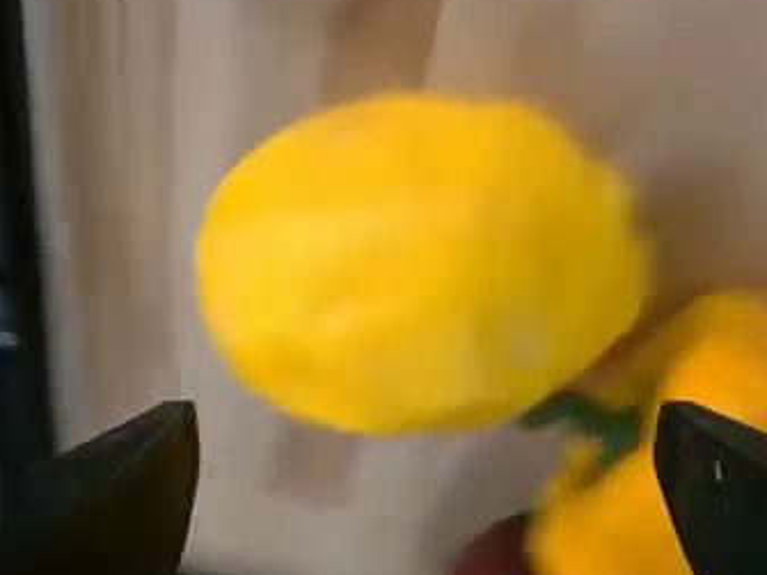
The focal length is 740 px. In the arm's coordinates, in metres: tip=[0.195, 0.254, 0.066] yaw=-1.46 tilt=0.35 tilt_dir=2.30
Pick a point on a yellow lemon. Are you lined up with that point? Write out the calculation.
Yellow lemon: pixel (422, 260)
Going straight down, the gripper lands at: (451, 396)
Gap right in the picture ≈ -0.007 m
Gap up in the picture ≈ 0.022 m
Picture right, in the arm's axes = (cos(yaw), sin(yaw)) = (cos(-1.46), sin(-1.46)) = (0.111, -0.994)
Picture up, in the arm's axes = (-sin(yaw), cos(yaw)) = (0.994, 0.111)
Move = gap right · picture right + gap up · picture up = -0.007 · (0.111, -0.994) + 0.022 · (0.994, 0.111) = (0.021, 0.009) m
Goal = tip + move = (0.195, 0.254) + (0.021, 0.009) = (0.216, 0.263) m
Distance to move = √(0.021² + 0.009²) = 0.023 m
Lined up (within 0.02 m)? 0.023 ≥ 0.02, so no
